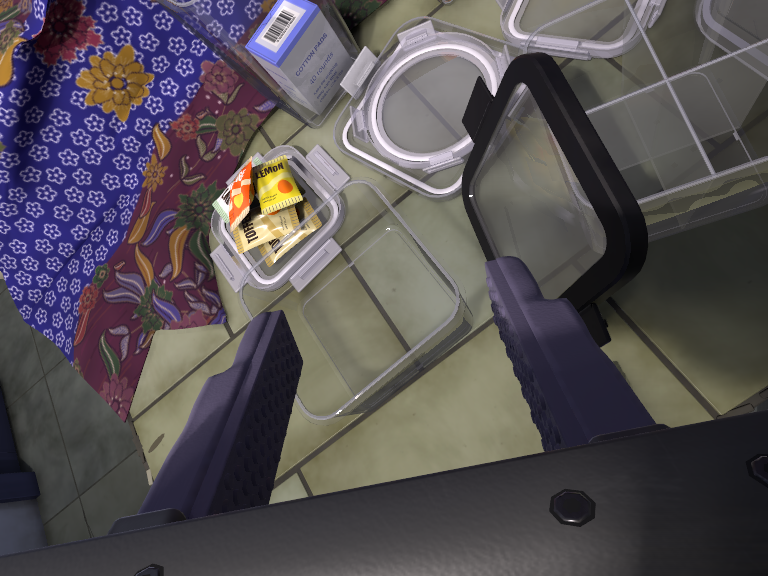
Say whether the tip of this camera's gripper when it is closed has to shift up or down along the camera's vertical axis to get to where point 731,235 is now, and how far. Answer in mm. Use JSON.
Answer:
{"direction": "up", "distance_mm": 42}

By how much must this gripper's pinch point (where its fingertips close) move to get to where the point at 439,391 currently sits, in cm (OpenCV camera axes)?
(3.9, 6.9, 22.4)

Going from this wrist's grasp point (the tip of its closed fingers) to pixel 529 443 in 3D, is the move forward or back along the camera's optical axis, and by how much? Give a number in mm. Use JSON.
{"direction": "forward", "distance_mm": 193}

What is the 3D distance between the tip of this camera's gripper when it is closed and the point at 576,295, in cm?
16.7

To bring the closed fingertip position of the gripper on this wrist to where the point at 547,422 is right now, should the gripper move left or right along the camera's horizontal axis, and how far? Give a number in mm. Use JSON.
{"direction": "right", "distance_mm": 27}

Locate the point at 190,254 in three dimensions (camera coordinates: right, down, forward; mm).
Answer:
(-184, -32, 485)

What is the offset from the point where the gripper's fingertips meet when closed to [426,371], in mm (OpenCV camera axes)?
(31, 55, 233)

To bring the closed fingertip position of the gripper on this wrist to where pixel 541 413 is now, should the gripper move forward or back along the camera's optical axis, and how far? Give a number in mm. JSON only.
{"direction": "back", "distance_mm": 58}

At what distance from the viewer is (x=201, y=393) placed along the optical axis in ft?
0.39

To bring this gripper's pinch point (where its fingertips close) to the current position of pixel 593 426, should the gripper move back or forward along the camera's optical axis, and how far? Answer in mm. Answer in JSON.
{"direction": "back", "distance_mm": 72}

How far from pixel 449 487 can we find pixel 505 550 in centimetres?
1.0

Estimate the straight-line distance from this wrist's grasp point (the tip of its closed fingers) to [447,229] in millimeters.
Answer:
265

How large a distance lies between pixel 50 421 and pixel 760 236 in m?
1.74

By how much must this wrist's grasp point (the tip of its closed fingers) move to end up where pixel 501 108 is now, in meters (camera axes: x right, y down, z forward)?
(0.071, -0.118, 0.161)

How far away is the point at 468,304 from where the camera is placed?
1.263 ft

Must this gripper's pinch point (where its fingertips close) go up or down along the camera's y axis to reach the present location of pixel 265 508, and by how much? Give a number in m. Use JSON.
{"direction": "down", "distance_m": 0.021}

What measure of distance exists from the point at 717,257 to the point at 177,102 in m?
0.49

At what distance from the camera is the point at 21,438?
1523 millimetres

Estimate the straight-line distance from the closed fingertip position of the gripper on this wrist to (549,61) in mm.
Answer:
196

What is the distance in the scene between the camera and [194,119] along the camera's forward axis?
52.8 cm
